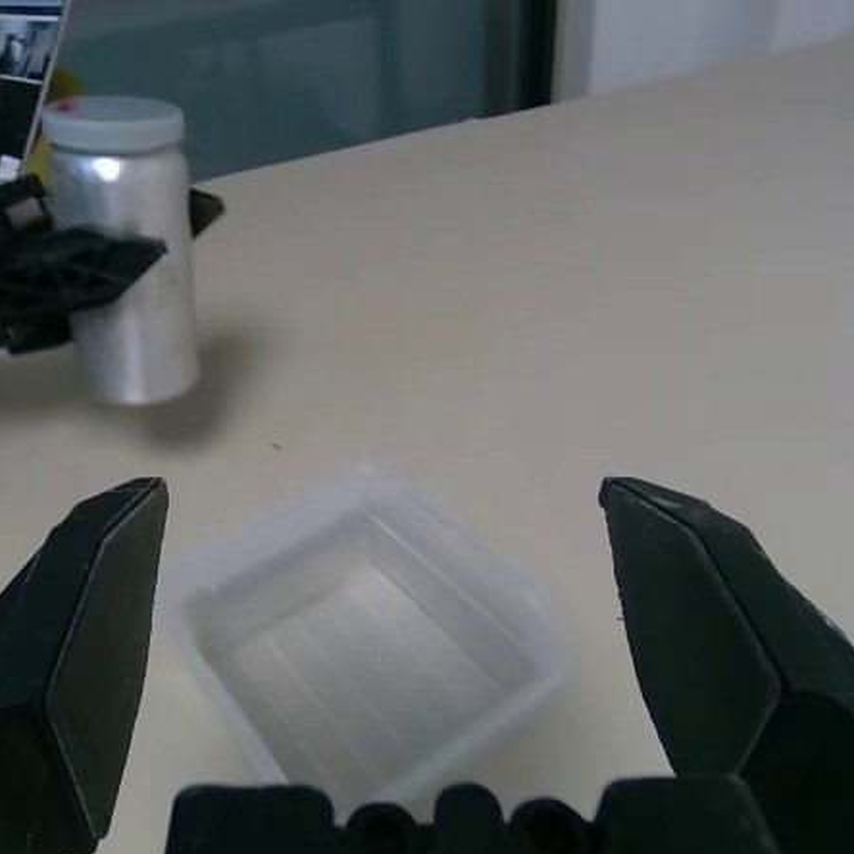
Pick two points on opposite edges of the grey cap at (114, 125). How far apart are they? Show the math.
Actual span ≈ 5.5 cm
Edge pixels: (43, 125), (183, 125)
Span in the image = 183 - 43 = 140 px
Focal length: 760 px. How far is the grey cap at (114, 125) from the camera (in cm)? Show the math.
Depth = focal length * actual span / span in the image = 760 * 5.5 / 140 = 29.9 cm
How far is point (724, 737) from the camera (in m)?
0.084
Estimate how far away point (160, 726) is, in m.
0.270
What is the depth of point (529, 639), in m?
0.274
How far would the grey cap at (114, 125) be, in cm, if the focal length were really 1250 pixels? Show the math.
Depth = focal length * actual span / span in the image = 1250 * 5.5 / 140 = 49.1 cm
